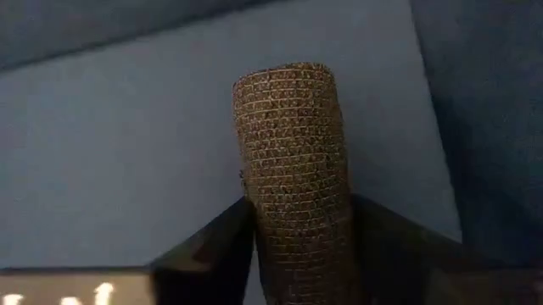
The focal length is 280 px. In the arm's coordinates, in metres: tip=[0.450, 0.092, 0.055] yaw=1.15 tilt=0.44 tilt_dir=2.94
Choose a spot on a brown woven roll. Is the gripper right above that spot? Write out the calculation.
Brown woven roll: at (292, 169)
Going straight down, the gripper lands at: (299, 203)
Gap right in the picture: about -0.001 m
Gap up in the picture: about 0.013 m
Picture right, in the arm's axes = (cos(yaw), sin(yaw)) = (cos(1.15), sin(1.15)) = (0.408, 0.913)
Picture up, in the arm's axes = (-sin(yaw), cos(yaw)) = (-0.913, 0.408)
Move = gap right * picture right + gap up * picture up = -0.001 * (0.408, 0.913) + 0.013 * (-0.913, 0.408) = (-0.012, 0.004) m
Target = tip + move = (0.450, 0.092) + (-0.012, 0.004) = (0.438, 0.096) m
Length of the move = sqrt((-0.012)^2 + 0.004^2) = 0.013 m
Lined up (within 0.02 m)? 0.013 < 0.02, so yes
